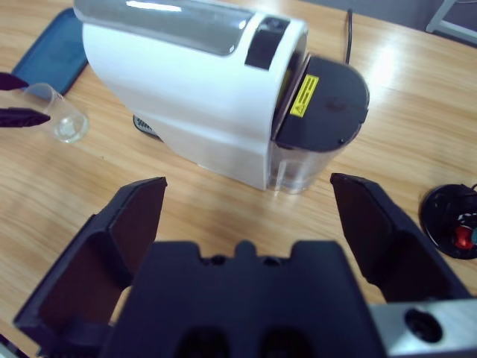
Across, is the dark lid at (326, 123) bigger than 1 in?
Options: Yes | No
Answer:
Yes
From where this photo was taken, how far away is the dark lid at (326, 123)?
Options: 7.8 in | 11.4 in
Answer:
7.8 in
